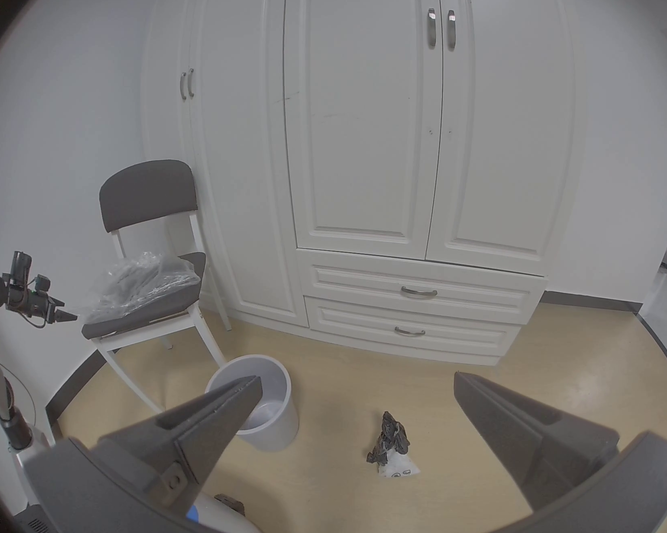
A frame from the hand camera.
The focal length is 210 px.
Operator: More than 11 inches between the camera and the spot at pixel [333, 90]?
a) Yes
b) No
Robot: a) Yes
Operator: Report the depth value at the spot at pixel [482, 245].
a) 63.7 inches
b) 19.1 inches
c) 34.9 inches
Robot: b) 19.1 inches
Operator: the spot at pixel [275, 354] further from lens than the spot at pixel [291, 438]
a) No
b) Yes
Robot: b) Yes
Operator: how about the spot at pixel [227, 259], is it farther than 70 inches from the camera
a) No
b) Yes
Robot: a) No
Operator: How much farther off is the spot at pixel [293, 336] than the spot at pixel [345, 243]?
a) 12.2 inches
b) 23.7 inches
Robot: a) 12.2 inches
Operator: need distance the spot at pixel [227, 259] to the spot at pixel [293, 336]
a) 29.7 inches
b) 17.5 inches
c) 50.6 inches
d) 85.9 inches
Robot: b) 17.5 inches
